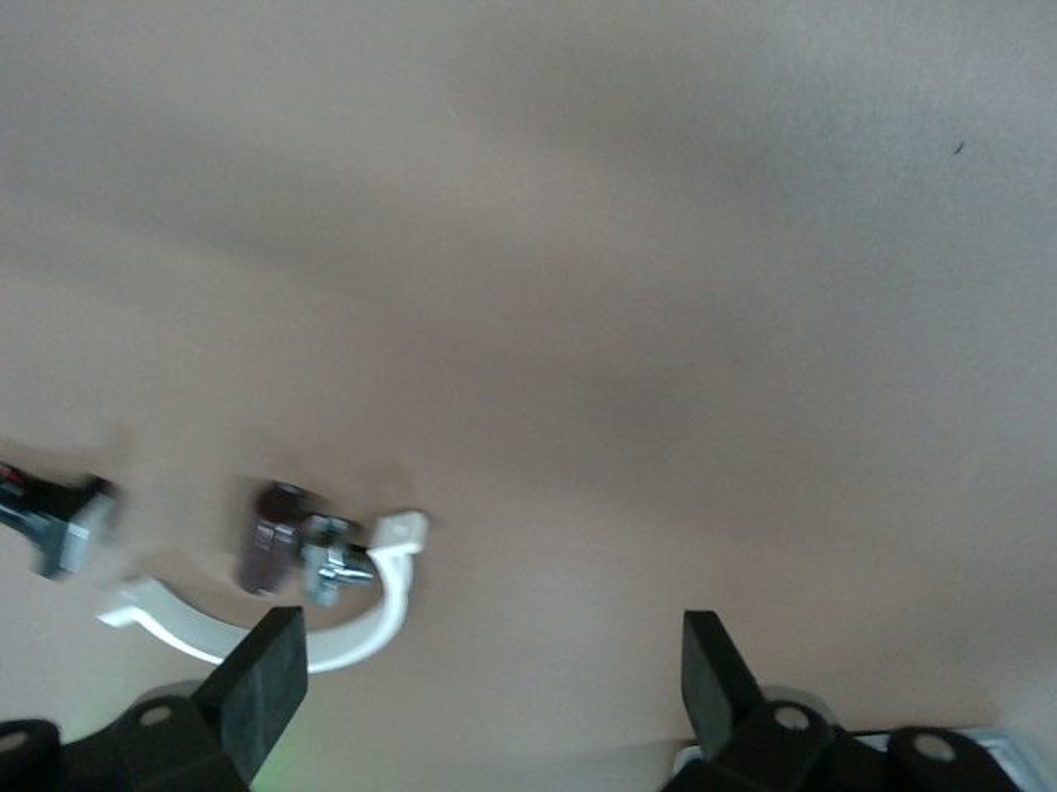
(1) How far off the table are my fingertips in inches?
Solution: 6.5 inches
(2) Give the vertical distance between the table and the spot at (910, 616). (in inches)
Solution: 0.0 inches
